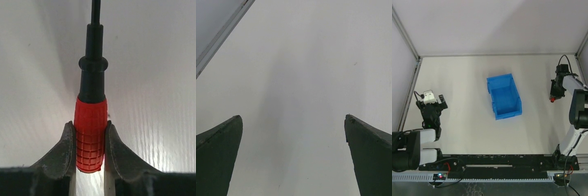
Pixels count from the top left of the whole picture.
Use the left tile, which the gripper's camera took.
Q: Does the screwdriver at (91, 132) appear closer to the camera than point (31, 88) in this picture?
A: Yes.
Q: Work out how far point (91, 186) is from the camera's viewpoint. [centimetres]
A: 21.5cm.
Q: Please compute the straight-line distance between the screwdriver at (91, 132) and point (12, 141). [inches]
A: 3.7in.
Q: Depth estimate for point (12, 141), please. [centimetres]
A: 18.4cm.
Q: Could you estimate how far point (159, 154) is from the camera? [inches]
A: 7.6in.
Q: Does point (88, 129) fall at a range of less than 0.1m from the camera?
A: No.
